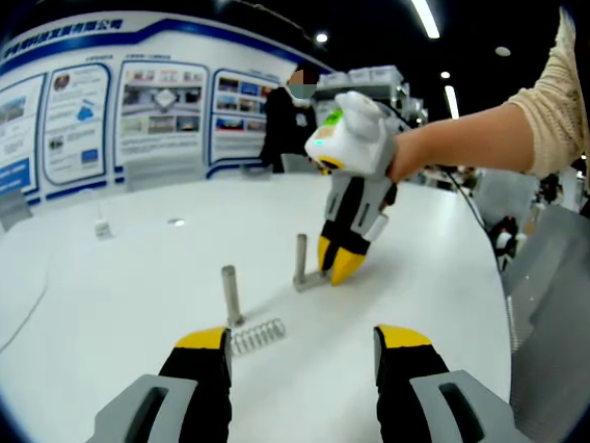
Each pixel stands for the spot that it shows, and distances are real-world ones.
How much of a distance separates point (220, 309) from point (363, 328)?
13.7 cm

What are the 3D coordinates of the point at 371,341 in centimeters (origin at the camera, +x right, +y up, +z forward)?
(6.5, -10.3, 16.2)

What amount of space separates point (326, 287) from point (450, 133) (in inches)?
8.98

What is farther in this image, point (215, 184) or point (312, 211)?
point (215, 184)

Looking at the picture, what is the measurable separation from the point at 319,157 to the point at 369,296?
0.517 ft

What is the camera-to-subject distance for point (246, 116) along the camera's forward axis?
230.4cm

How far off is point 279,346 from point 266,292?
7.8cm

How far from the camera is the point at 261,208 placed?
1.829 ft

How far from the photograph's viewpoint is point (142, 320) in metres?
0.160

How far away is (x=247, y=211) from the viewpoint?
52.7cm

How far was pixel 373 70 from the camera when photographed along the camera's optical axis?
1.948m

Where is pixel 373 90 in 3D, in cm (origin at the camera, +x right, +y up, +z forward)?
(89.5, 151.0, 211.2)

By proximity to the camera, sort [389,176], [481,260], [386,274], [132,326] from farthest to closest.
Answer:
[481,260] > [386,274] > [389,176] > [132,326]

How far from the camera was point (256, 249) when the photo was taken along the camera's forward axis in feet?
1.094

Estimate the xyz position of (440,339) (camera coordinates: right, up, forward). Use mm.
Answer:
(136, -110, 151)

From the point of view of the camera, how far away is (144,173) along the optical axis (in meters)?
0.823

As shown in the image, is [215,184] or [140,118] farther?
[140,118]

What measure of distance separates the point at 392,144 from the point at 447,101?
14.749 feet

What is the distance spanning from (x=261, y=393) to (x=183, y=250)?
0.845ft

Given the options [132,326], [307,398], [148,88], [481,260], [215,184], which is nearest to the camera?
[307,398]

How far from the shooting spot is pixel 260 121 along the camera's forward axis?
2.446 meters

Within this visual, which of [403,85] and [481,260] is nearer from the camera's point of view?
[481,260]

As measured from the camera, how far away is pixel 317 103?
2742 mm
